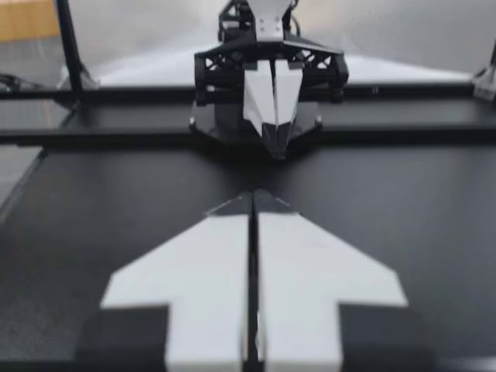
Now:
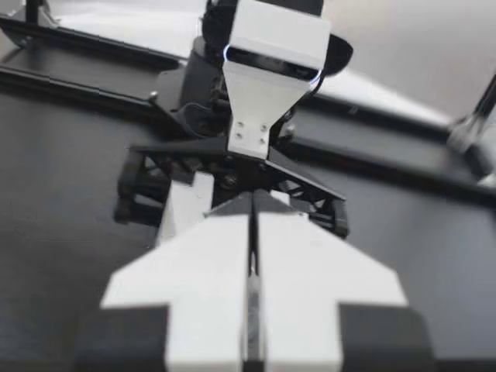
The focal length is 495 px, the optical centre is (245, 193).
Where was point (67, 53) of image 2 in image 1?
[112, 107]
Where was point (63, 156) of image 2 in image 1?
[129, 190]
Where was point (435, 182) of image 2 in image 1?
[469, 133]
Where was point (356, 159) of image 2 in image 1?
[387, 131]
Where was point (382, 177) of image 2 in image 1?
[416, 141]
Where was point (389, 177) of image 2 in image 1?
[423, 140]
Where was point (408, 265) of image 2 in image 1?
[455, 212]
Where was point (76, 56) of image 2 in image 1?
[120, 107]
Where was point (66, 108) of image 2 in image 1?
[122, 152]
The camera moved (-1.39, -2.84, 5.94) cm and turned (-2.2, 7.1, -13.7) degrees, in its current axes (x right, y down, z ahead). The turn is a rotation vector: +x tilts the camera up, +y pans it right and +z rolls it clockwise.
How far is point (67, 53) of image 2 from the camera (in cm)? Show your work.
Match in image 1: (112, 107)
Lens distortion: small
Without the rotation = (112, 107) rotated by (2.2, -7.1, 13.7) degrees = (71, 45)
Disparity in y = 45 − 53 = -8 px, too small to triangulate
Depth ≈ 71.1 cm
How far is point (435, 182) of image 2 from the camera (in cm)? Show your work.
Match in image 1: (469, 133)
Lens distortion: small
Without the rotation = (469, 133) rotated by (2.2, -7.1, 13.7) degrees = (409, 162)
Disparity in x = 409 − 435 = -26 px
Pixels from centre = 409 − 245 = 164 px
Depth = (focal length × move right − pixels from centre × move ahead) / disparity = (495 × (-1.39) − 164 × 5.94) / (-26) = (-688.05 − 974.16) / (-26) = -1662.21 / (-26) = 63.9 cm
